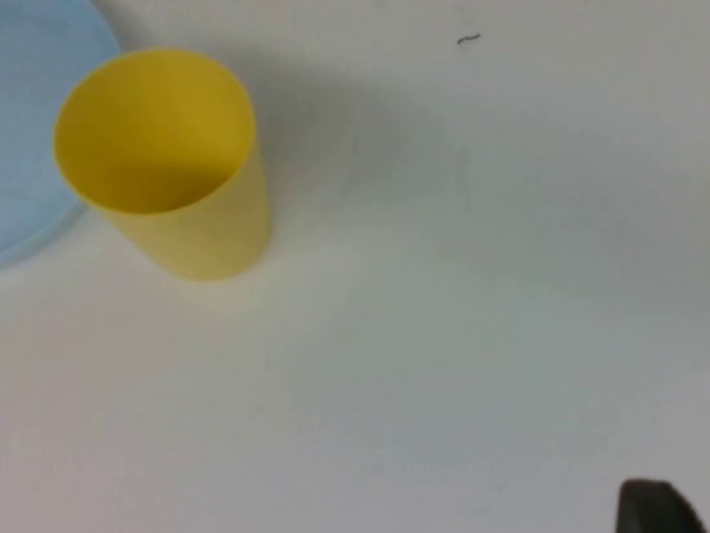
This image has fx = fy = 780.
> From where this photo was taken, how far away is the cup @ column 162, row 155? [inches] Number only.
14.6
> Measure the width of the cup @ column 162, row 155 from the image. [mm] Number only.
106
